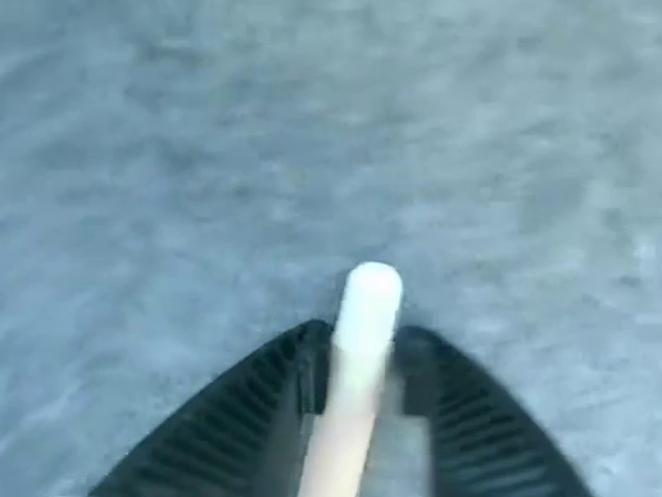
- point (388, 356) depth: 5 inches
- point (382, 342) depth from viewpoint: 5 inches
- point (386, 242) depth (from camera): 5 inches
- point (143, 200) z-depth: 5 inches
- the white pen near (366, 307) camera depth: 5 inches
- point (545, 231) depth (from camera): 4 inches
